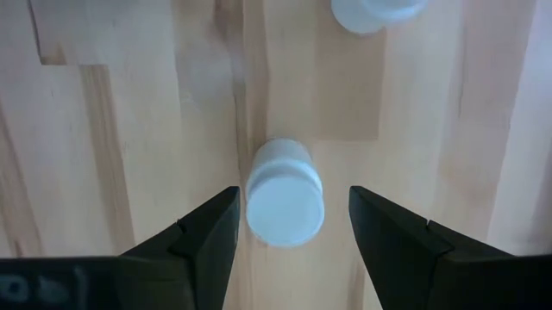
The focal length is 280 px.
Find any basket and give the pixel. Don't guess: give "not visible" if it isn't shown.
not visible
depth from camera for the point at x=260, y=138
around 0.190 meters
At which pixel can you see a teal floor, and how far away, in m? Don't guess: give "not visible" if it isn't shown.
not visible
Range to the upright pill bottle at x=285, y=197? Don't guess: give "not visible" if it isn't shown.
around 0.123 meters
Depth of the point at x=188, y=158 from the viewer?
around 0.194 meters
